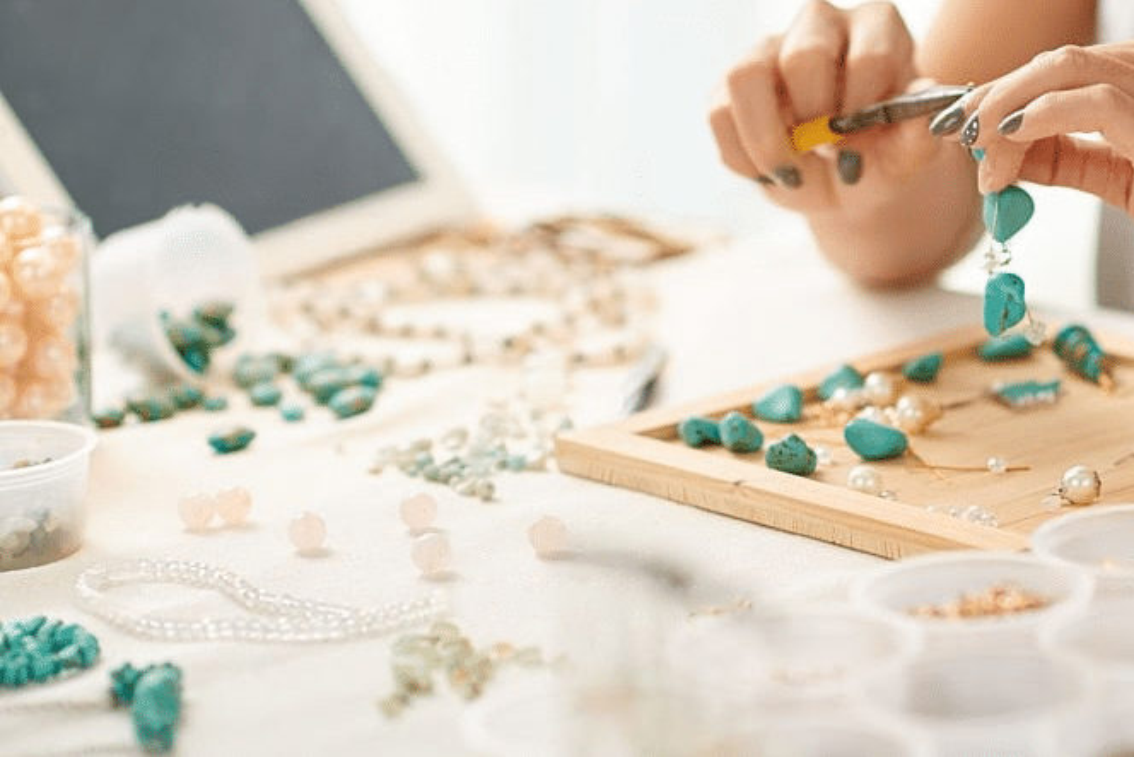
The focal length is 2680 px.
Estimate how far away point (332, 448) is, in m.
1.30
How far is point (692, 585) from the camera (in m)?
1.05
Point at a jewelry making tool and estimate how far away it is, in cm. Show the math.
Pixel: (873, 117)
Edges: (789, 140), (970, 88)
Size in the image = √((970 − 789)² + (140 − 88)²) = 188 px
Real size ≈ 9.4 cm
Depth = focal length × real size ÷ size in the image = 2680 × 9.4 ÷ 188 = 134.0 cm
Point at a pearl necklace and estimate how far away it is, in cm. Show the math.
Pixel: (246, 597)
Edges: (75, 590), (441, 614)
Size in the image = √((441 − 75)² + (614 − 590)²) = 367 px
Real size ≈ 14.4 cm
Depth = focal length × real size ÷ size in the image = 2680 × 14.4 ÷ 367 = 105.2 cm
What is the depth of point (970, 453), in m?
1.20
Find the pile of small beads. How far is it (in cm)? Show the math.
Pixel: (982, 604)
Edges: (909, 612), (1049, 600)
Size in the image = √((1049 − 909)² + (612 − 600)²) = 141 px
Real size ≈ 4.9 cm
Depth = focal length × real size ÷ size in the image = 2680 × 4.9 ÷ 141 = 93.1 cm
